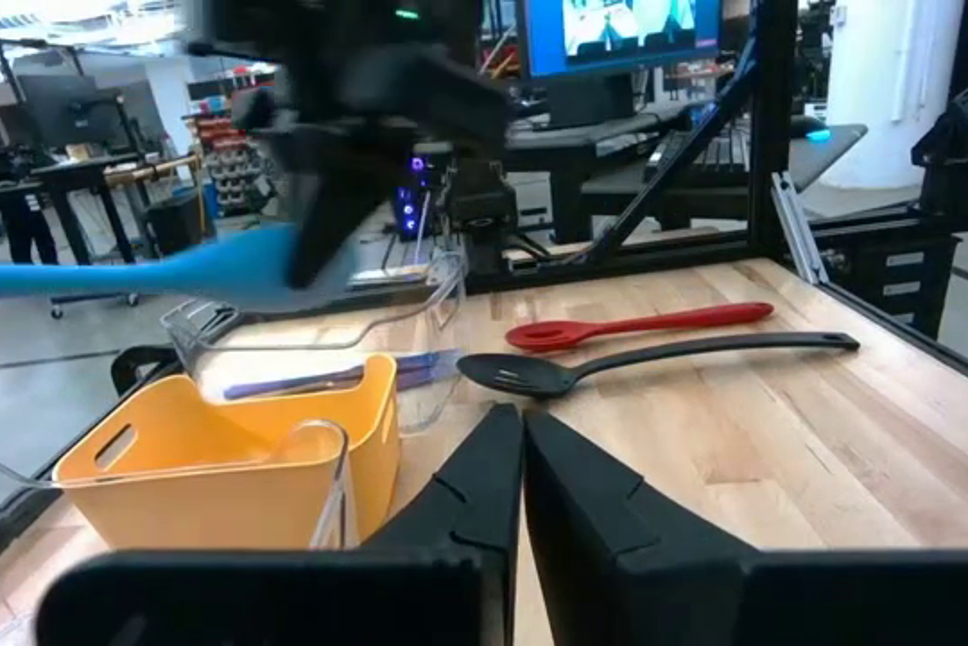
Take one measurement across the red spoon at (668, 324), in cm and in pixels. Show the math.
Actual size ≈ 25.0 cm
Opposite edges: (506, 340), (768, 315)
Size in pixels = √((768 − 506)² + (340 − 315)²) = 263 px
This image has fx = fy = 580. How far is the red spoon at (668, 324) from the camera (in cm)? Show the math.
Distance = focal length × actual size / size in pixels = 580 × 25.0 / 263 = 55.1 cm
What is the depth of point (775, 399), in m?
0.435
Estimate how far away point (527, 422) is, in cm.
9.8
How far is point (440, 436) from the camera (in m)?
0.459
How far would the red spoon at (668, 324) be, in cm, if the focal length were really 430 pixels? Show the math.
Distance = focal length × actual size / size in pixels = 430 × 25.0 / 263 = 40.9 cm
